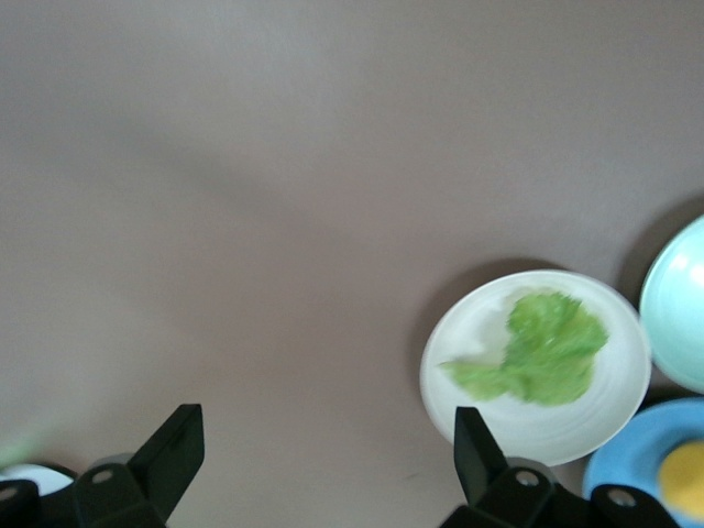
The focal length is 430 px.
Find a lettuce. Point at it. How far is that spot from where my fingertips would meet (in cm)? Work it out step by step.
Where the fingertips would meet: at (328, 429), depth ≈ 16.4 cm
Lettuce: at (546, 369), depth ≈ 44.2 cm
Ahead = object depth - fingertip depth = 44.2 - 16.4 = 27.8 cm
Right of the fingertips ≈ 20.9 cm
Down from the fingertips ≈ 4.2 cm
Total distance = √(ahead² + right² + down²) = √(27.8² + 20.9² + 4.2²) = 35.0 cm
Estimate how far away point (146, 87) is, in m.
0.42
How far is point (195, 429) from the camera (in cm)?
14.6
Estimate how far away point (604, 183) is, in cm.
40.7
